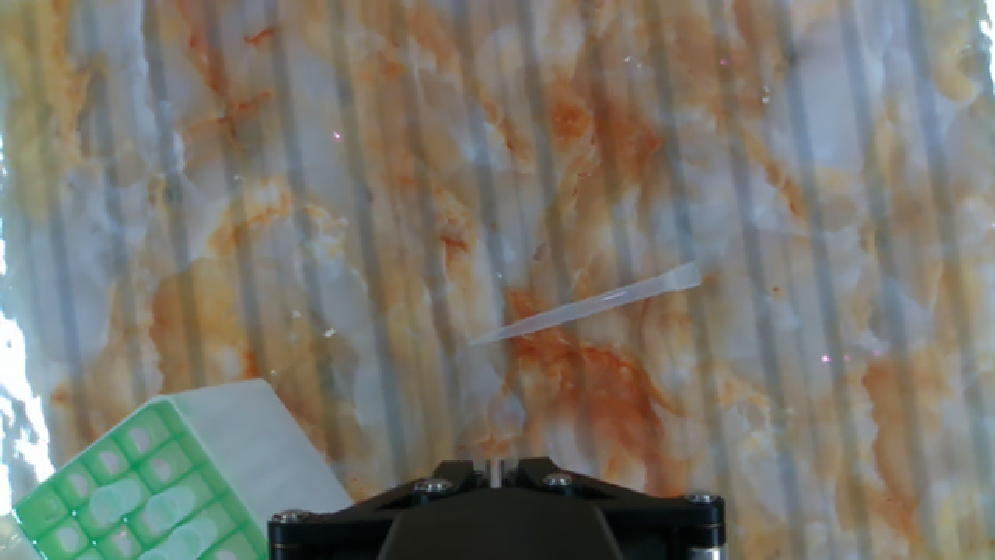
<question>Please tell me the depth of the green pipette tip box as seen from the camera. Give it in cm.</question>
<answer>31.8</answer>
